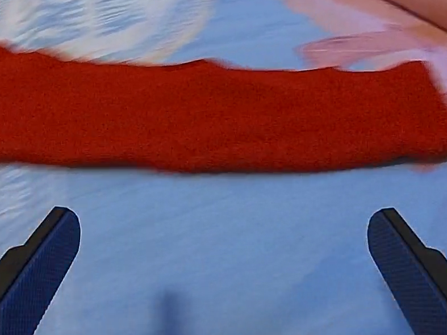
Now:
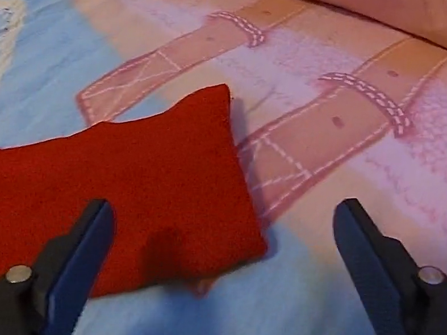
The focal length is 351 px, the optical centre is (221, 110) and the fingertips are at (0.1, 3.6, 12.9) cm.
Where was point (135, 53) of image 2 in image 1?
[339, 33]
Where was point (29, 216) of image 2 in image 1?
[272, 114]
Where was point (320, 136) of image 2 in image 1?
out of view
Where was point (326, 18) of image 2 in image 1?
out of view
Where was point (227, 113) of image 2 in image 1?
[430, 77]
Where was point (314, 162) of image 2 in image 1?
out of view
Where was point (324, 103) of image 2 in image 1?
out of view
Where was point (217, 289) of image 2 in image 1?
[434, 170]
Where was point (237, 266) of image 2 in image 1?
[445, 160]
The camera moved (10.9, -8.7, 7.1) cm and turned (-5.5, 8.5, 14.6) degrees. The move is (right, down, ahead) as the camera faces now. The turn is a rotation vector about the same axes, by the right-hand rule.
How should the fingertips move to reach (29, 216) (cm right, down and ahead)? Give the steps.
Match in image 1: (272, 114)
Lens distortion: too large to triangulate
Depth by eye ~ 17.3 cm
Right of the camera ~ -11.0 cm
Down from the camera ~ 6.1 cm
From the fingertips = (right, down, depth) - fingertips = (-11.0, 6.1, 17.3) - (0.1, 3.6, 12.9) = (-11.1, 2.5, 4.4) cm
Would the fingertips close on that exact spot? no
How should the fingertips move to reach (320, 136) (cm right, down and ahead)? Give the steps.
Match in image 1: out of view, so can't triangulate
Depth by eye ~ 18.2 cm
Right of the camera ~ 5.3 cm
Down from the camera ~ 1.4 cm
From the fingertips = (right, down, depth) - fingertips = (5.3, 1.4, 18.2) - (0.1, 3.6, 12.9) = (5.2, -2.2, 5.3) cm
Would the fingertips close on that exact spot? no
